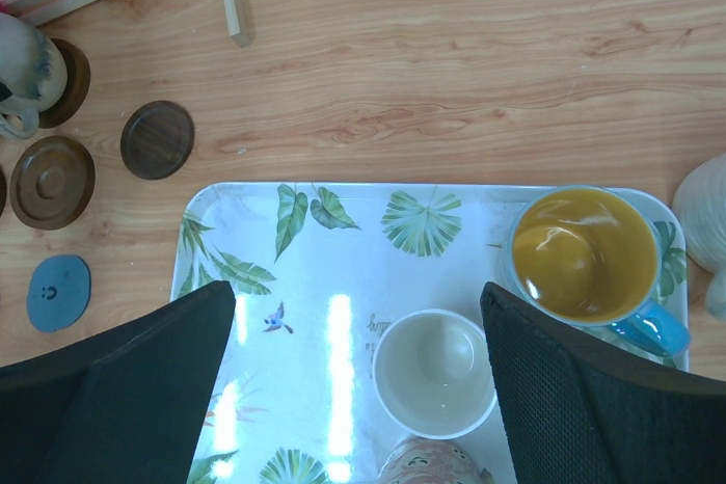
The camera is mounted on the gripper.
Which side of the blue mug do I put my fingers on to slide it farther from the gripper, right or left, in the camera view?
Answer: left
Which sideways direction, left or right, would bring the gripper nearer to the blue mug as the camera sees it?
Answer: right
